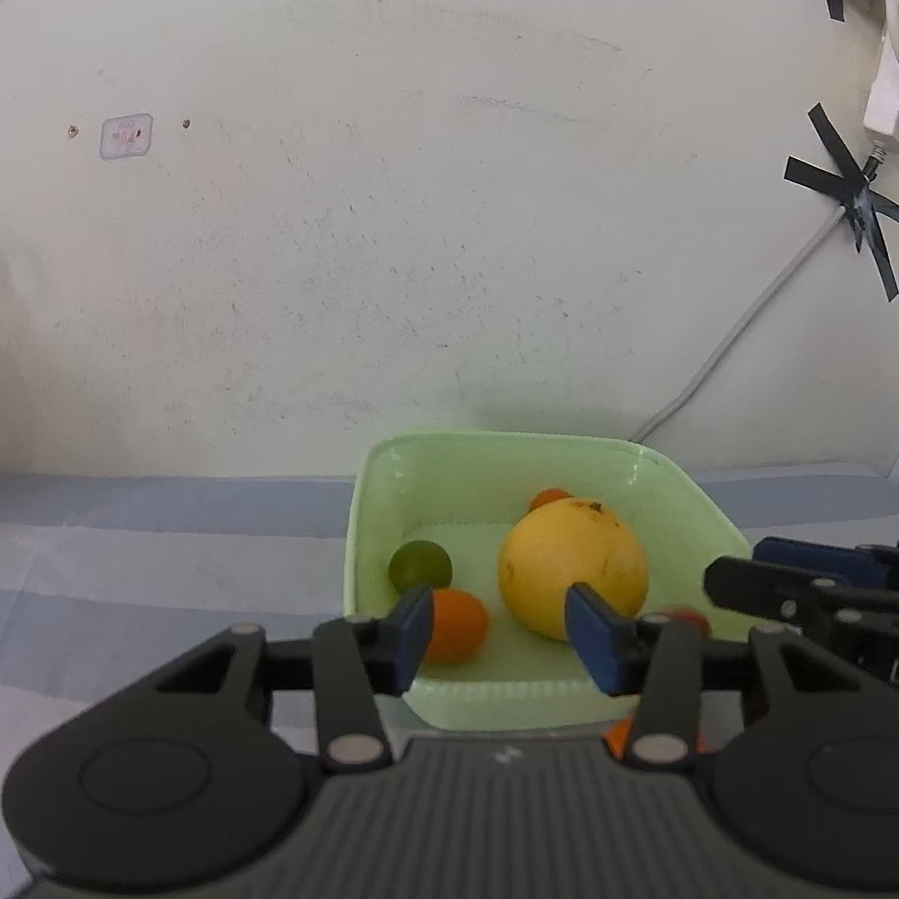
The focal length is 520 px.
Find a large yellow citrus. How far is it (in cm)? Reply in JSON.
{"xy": [571, 568], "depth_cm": 19.2}
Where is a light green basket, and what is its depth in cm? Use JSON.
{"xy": [384, 485], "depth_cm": 24.4}
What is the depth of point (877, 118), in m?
0.228
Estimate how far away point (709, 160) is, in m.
0.257
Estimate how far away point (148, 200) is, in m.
0.192
